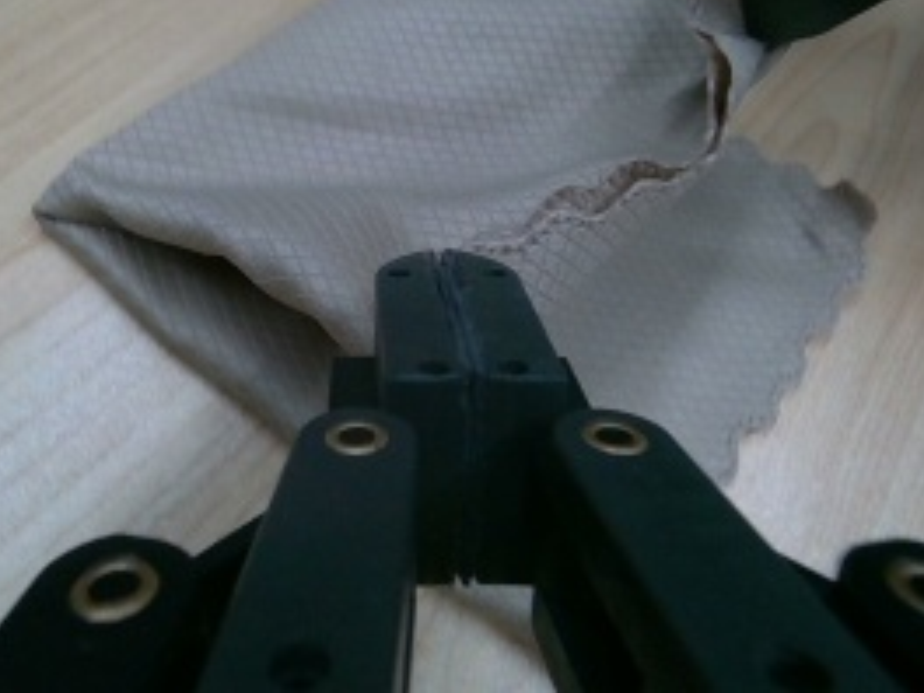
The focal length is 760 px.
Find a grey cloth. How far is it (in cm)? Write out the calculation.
Location: (481, 110)
Edge pixels: (99, 147), (861, 227)
Span in pixels = √((861 − 99)² + (227 − 147)²) = 766 px
True span ≈ 17.2 cm
Depth = focal length × true span ÷ span in pixels = 760 × 17.2 ÷ 766 = 17.1 cm
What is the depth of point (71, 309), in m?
0.145
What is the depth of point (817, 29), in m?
0.140
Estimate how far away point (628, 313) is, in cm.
15.7
